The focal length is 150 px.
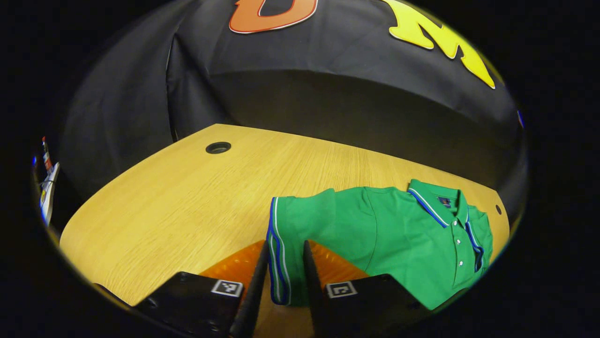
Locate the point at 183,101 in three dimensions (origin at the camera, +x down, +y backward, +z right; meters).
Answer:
(-0.255, -0.325, -0.372)

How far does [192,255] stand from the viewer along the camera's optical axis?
10.3cm

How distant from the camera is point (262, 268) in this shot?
85 millimetres

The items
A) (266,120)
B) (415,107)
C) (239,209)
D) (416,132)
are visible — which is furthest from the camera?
(266,120)

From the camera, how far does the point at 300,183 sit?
0.206 m

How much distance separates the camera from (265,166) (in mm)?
235

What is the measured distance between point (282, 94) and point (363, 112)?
17.0 centimetres

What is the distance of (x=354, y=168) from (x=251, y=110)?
274mm

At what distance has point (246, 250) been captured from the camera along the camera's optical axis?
107 mm

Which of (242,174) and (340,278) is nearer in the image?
(340,278)

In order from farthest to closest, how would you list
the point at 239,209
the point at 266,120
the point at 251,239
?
the point at 266,120
the point at 239,209
the point at 251,239

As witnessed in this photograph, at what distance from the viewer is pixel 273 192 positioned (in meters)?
0.189

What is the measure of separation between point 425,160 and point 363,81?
248 mm

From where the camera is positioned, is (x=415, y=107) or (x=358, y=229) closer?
(x=358, y=229)

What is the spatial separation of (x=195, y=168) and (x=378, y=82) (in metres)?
0.377

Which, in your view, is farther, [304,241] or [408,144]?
[408,144]

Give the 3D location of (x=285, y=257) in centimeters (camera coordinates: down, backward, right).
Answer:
(8.8, -11.4, -1.3)

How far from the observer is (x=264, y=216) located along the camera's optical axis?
0.158 meters

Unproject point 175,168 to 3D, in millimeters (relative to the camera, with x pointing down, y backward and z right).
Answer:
(-7, -218, -240)

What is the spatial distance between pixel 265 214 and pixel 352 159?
0.610 ft

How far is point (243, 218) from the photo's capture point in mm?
153

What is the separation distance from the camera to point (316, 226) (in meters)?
0.149

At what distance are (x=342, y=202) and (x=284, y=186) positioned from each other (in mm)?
79
